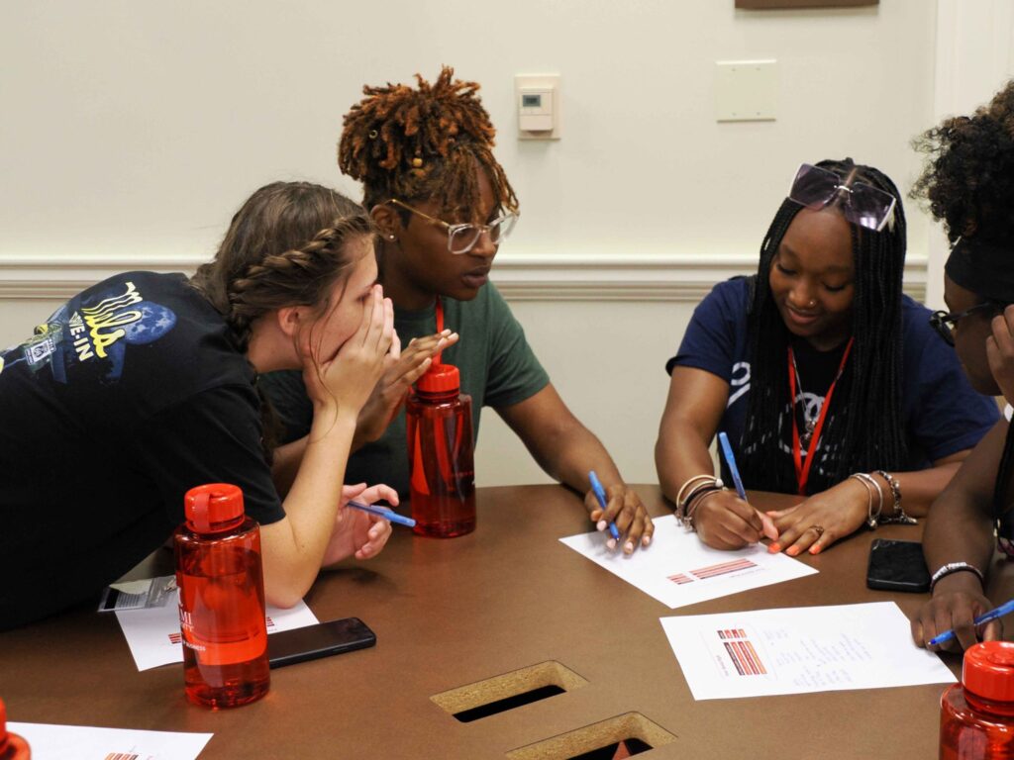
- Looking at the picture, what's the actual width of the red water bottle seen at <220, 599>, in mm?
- 76 mm
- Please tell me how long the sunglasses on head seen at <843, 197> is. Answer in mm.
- 131 mm
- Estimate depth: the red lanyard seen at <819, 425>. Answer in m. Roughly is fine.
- 2.17 m
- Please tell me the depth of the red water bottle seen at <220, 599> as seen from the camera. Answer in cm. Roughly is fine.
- 156 cm
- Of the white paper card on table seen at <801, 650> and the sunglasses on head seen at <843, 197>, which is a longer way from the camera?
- The sunglasses on head
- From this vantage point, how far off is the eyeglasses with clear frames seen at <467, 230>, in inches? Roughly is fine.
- 83 in
